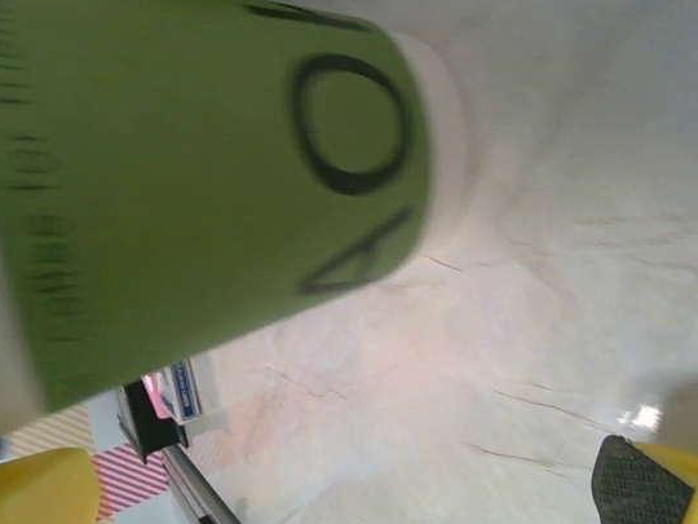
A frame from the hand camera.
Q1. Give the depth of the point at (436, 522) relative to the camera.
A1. 16.0 cm

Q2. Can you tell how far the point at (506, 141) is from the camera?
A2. 11.0 cm

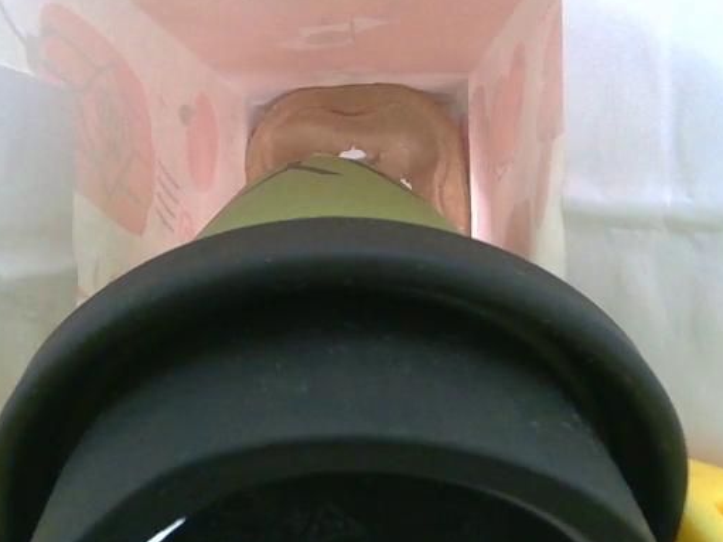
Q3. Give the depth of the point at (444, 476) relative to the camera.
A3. 4.8 cm

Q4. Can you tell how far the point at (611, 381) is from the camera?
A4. 6.3 cm

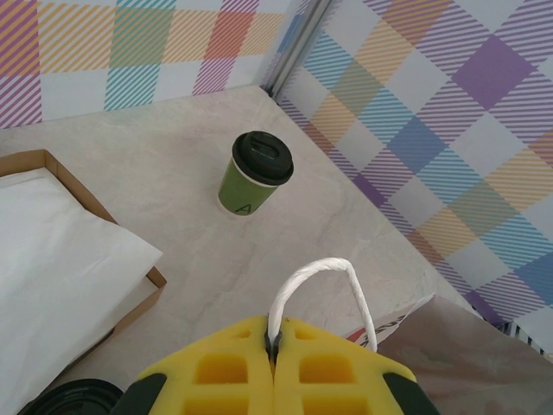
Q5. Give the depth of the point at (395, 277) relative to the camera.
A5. 60.7 cm

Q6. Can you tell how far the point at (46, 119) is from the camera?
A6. 46.2 cm

